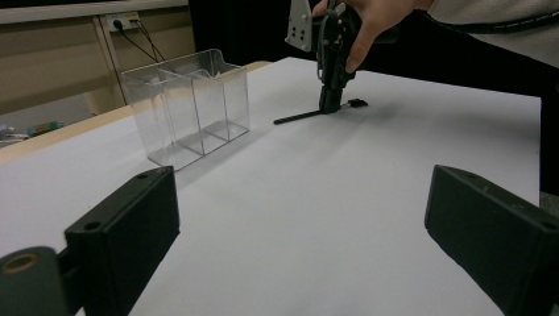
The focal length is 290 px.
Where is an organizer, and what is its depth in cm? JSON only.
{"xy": [185, 91], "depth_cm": 28.5}
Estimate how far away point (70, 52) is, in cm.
134.6
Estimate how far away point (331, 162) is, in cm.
32.9
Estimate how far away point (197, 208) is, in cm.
26.6
